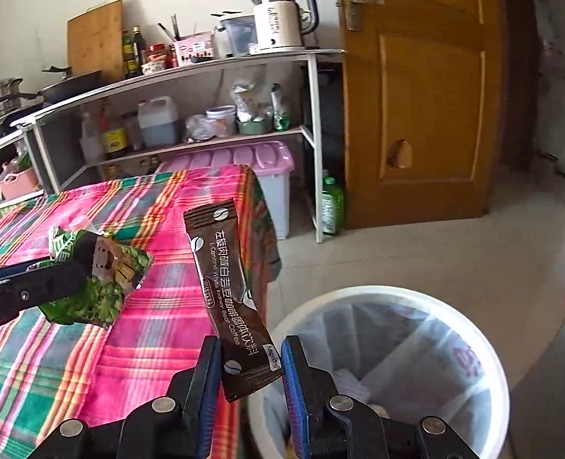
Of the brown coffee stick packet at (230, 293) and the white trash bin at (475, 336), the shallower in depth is the brown coffee stick packet.
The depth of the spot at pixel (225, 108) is 125.4 cm.
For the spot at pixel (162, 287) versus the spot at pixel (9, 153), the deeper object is the spot at pixel (9, 153).
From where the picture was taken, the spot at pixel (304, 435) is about 6.2 cm away.
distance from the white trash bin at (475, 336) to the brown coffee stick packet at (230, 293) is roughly 26.9 cm
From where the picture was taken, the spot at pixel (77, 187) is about 111.1 cm away.
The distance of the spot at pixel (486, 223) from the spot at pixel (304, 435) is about 164.4 cm.
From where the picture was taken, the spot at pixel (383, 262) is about 110.9 cm away.
